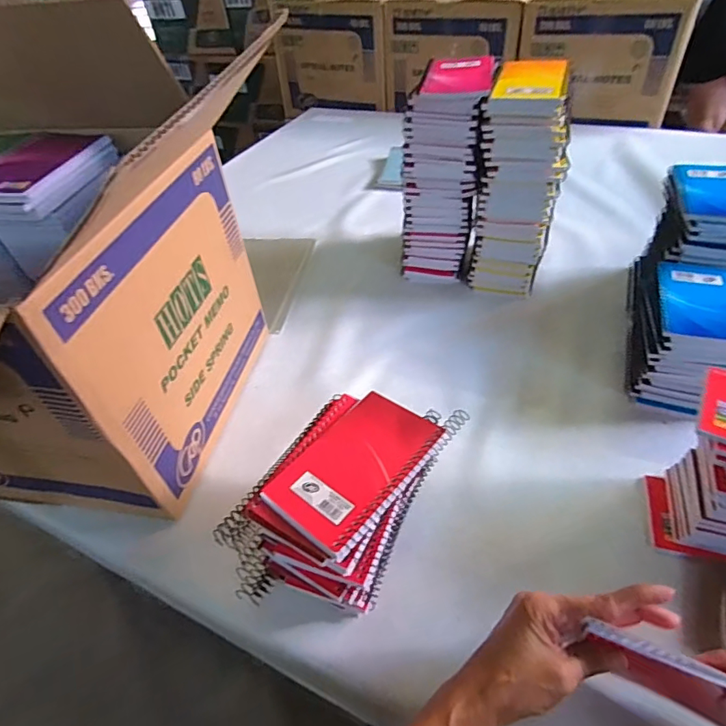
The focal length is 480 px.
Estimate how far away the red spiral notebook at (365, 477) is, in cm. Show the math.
Opposite edges: (407, 409), (296, 533)
True span: about 13.1 cm
Span in pixels = sqrt((407 - 296)^2 + (533 - 409)^2) = 166 px
Depth = focal length * true span / span in pixels = 480 * 13.1 / 166 = 37.9 cm
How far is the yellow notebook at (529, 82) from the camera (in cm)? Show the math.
Opposite edges: (496, 79), (568, 79)
True span: about 8.7 cm
Span in pixels = 568 - 496 = 72 px
Depth = focal length * true span / span in pixels = 480 * 8.7 / 72 = 58.0 cm
